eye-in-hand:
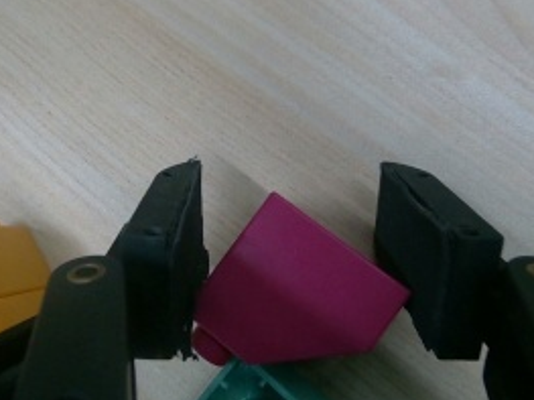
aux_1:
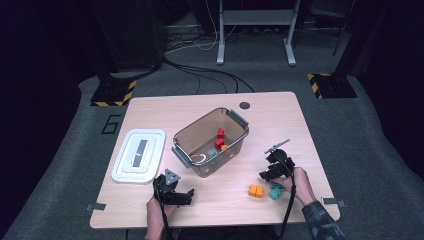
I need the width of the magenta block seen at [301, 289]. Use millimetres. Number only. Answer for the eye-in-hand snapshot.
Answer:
27
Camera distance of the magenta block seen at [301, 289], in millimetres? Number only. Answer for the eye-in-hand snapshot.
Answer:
77
